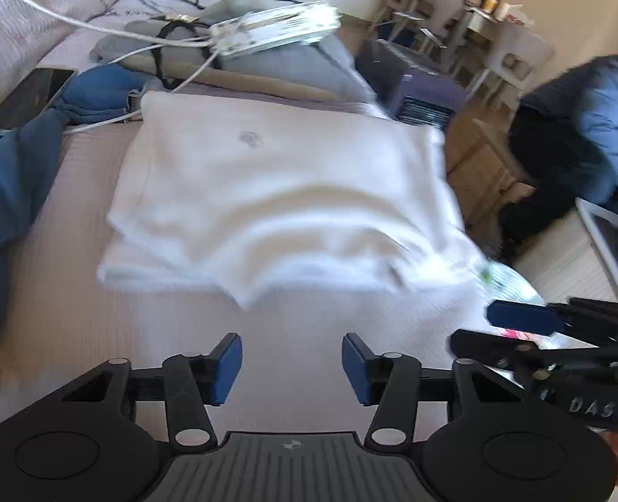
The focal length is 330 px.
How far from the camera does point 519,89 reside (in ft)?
6.697

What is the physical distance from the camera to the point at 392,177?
12.01 inches

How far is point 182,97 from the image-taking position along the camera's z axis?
0.285 metres

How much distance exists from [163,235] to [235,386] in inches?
4.55

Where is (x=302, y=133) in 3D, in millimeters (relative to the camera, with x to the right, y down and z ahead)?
(-5, -108, 296)

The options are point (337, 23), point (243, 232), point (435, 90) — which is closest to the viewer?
point (243, 232)

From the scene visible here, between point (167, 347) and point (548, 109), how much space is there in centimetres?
112.4

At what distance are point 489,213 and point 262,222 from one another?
1.105 meters

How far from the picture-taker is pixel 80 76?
31.3 centimetres

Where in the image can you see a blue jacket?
(604, 115)

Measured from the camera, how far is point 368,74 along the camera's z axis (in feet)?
2.628

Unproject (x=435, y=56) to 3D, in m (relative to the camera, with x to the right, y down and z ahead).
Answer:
(1.002, -1.520, 2.159)

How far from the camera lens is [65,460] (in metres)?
0.041

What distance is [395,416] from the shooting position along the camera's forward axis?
6.7cm

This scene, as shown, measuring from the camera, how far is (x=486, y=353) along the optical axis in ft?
0.505

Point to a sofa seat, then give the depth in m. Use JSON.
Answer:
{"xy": [90, 320], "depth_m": 0.197}

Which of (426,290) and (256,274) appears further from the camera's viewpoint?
(426,290)

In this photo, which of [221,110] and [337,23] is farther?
[337,23]

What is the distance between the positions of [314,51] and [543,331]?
1.429 ft
